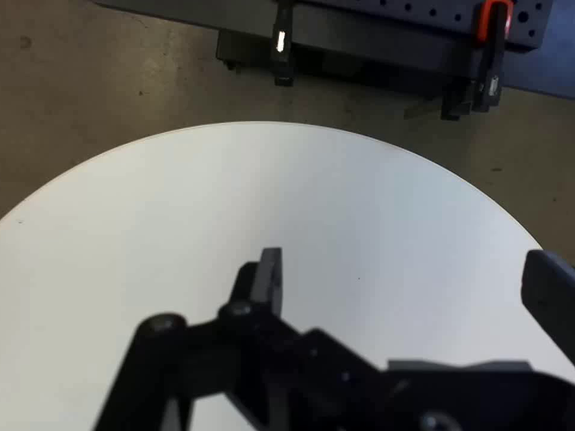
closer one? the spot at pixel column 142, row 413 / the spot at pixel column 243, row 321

the spot at pixel column 142, row 413

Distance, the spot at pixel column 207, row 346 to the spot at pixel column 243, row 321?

roughly 1.1cm

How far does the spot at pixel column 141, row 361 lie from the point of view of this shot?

roughly 9.9cm

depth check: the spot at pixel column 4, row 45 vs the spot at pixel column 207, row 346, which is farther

the spot at pixel column 4, row 45

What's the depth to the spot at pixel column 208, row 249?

roughly 31.7cm

